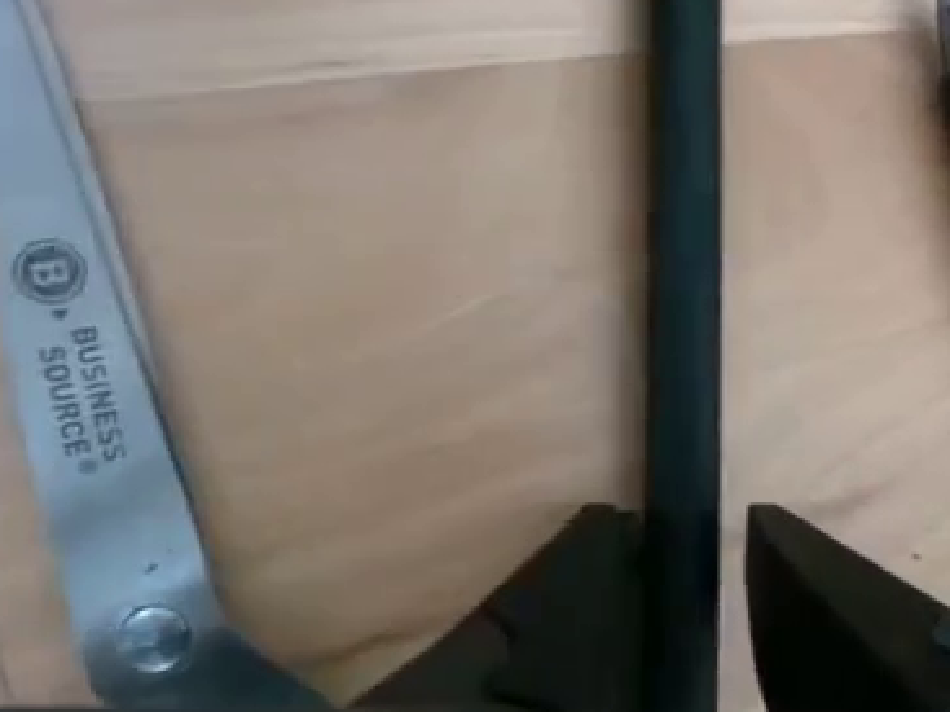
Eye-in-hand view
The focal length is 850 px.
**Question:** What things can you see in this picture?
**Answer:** There is a pair of metal scissors, a long dark rod and black gripper fingers over a light wooden surface.

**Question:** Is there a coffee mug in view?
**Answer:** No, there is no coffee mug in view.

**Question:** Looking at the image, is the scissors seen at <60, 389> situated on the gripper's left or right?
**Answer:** The lateral correction needed for the scissors seen at <60, 389> is to the left.

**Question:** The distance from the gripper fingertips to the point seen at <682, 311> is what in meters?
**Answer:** The point seen at <682, 311> lies roughly 0.032 meters from the fingertips.

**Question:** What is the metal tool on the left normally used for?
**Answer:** It is a pair of scissors, normally used for cutting things like paper.

